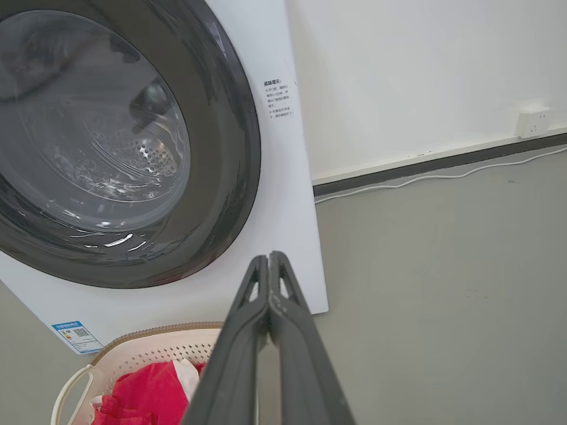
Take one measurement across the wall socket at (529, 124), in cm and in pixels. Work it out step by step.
True size ≈ 9.5 cm
Edges: (517, 126), (549, 122)
Size in the image = √((549 - 517)² + (126 - 122)²) = 32 px
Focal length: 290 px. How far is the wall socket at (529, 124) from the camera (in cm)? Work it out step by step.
Depth = focal length · true size / size in the image = 290 · 9.5 / 32 = 86.1 cm
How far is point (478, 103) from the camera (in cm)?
82.3
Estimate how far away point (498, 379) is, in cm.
43.8
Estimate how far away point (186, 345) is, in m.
0.506
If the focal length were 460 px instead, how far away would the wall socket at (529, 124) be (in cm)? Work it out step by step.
Depth = focal length · true size / size in the image = 460 · 9.5 / 32 = 136.6 cm
